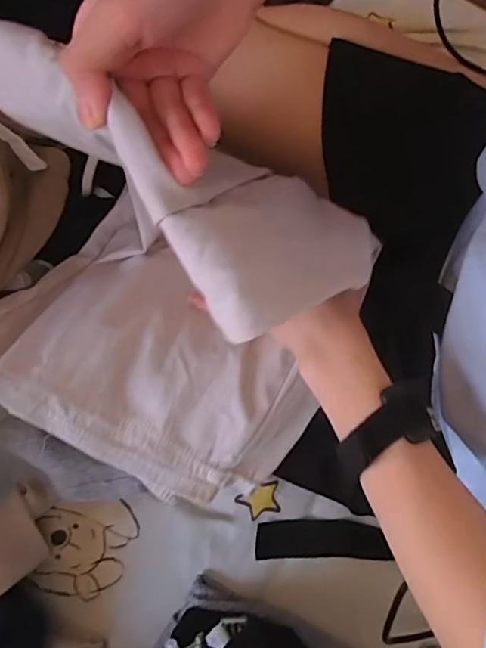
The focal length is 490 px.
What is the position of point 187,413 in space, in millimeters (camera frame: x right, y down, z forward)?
(-40, 65, 371)

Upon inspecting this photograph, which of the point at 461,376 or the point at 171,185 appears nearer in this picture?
the point at 171,185

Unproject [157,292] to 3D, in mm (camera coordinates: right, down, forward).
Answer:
(-68, -26, 406)

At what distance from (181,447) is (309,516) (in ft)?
0.55

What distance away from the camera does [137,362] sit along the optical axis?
377 millimetres

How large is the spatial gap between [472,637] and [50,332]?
331 millimetres

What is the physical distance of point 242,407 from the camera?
36.9 centimetres

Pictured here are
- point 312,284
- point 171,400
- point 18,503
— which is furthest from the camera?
point 18,503

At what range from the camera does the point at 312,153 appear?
465mm

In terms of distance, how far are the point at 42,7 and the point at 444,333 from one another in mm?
438

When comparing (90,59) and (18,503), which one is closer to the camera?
(90,59)

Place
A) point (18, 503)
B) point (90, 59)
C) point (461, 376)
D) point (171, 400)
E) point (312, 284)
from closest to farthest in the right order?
1. point (90, 59)
2. point (312, 284)
3. point (461, 376)
4. point (171, 400)
5. point (18, 503)

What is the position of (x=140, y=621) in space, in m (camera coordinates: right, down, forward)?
(-0.089, 0.265, 0.461)

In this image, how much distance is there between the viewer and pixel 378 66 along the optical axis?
0.46m

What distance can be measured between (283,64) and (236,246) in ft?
0.95

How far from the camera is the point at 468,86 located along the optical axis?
43.4cm

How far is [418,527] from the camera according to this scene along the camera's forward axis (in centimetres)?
26.1

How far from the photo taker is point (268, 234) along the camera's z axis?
26.0 centimetres

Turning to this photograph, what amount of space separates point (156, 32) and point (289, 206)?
11.9 cm

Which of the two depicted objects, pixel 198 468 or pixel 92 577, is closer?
pixel 198 468

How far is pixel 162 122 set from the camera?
0.804 feet

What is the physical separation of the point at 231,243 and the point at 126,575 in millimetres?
364

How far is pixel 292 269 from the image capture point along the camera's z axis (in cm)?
25.7
